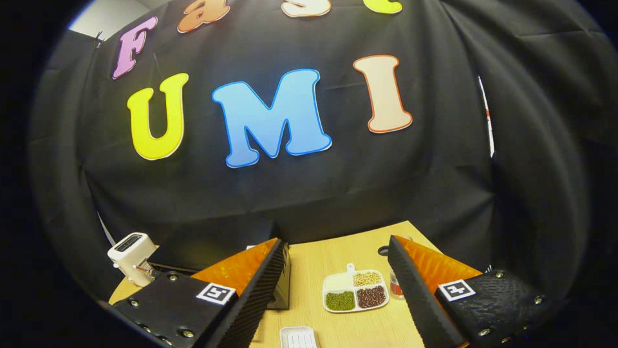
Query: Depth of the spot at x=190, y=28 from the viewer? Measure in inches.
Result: 19.1 in.
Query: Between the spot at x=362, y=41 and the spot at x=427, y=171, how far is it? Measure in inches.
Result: 22.5 in.
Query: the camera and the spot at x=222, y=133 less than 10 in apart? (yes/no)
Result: No.
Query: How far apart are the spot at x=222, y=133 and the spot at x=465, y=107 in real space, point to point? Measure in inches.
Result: 33.7 in.
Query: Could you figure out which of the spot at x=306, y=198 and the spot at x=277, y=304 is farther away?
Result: The spot at x=306, y=198.
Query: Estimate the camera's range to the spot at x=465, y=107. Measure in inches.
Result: 22.0 in.
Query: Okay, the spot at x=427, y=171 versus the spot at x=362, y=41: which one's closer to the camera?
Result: The spot at x=362, y=41.
